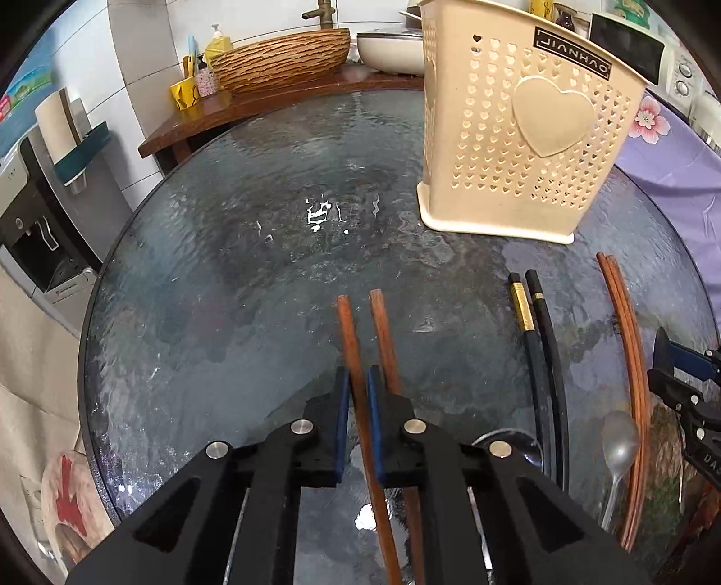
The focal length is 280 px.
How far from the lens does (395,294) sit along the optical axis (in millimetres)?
160

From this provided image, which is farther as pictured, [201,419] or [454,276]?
[454,276]

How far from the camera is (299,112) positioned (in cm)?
36.8

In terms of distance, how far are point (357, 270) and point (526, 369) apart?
0.117 metres

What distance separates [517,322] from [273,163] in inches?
10.88

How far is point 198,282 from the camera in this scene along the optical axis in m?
0.175

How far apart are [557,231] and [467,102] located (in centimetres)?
12.9

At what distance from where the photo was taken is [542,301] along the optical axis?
0.467 ft

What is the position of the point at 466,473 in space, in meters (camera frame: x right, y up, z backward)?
(0.029, -0.046, -0.061)

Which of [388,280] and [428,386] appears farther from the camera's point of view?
[388,280]

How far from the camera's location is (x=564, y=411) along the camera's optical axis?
10.9 cm

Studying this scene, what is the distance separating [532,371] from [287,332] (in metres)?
0.137

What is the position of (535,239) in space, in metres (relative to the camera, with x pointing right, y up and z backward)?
(0.135, 0.049, -0.178)

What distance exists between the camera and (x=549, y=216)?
6.36 inches

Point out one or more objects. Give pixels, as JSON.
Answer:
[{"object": "glass counter", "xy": [253, 279]}]

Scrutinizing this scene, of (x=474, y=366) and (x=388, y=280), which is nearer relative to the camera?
(x=474, y=366)

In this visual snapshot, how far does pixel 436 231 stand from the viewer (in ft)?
0.616

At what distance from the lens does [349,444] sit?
0.391 feet
